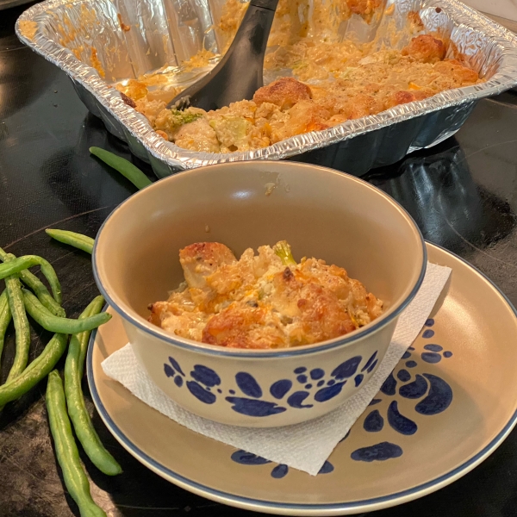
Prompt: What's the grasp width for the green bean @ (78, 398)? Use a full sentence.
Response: A gripper closing on the green bean @ (78, 398) needs an opening of about 0.8 centimetres.

